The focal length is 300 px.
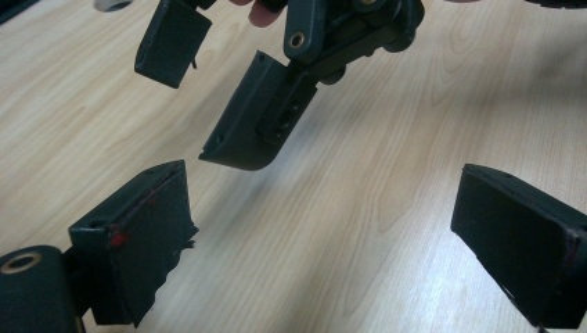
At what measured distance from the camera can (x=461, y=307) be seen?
0.594ft

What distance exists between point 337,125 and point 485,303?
6.30 inches

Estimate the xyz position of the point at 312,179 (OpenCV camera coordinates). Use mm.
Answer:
(14, 10, 229)

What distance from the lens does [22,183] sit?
23.7cm

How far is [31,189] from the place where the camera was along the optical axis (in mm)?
235

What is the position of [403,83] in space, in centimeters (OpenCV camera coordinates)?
(10.1, -7.6, 27.5)

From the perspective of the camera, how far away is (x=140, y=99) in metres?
0.28

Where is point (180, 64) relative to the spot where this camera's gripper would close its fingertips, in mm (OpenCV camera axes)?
(-70, -62, 46)

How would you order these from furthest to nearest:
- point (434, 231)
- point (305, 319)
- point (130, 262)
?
point (434, 231) → point (305, 319) → point (130, 262)

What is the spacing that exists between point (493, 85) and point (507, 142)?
2.48 inches

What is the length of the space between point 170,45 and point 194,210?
0.12m

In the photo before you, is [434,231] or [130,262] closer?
[130,262]

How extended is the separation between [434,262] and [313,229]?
81mm

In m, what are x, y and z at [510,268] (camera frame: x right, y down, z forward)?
(0.054, 0.025, 0.074)

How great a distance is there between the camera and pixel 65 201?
22.8 centimetres

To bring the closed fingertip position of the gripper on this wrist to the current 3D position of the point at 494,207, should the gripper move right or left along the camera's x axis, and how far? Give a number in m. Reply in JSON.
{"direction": "right", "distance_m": 0.043}

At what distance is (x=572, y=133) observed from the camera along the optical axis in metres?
0.24

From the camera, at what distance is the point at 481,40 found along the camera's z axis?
301mm

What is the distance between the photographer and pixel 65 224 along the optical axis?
219 mm

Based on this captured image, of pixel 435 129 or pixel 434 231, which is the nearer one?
pixel 434 231

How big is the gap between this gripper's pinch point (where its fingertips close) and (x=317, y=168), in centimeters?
12.1

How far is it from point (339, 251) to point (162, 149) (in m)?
0.16

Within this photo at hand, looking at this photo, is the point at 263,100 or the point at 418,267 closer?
the point at 263,100

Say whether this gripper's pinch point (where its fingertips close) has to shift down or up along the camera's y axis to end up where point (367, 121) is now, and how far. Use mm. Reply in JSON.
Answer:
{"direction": "up", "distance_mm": 46}

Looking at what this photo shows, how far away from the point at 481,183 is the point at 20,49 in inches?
17.54

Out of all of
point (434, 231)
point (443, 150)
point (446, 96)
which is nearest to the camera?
point (434, 231)

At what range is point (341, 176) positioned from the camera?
229mm
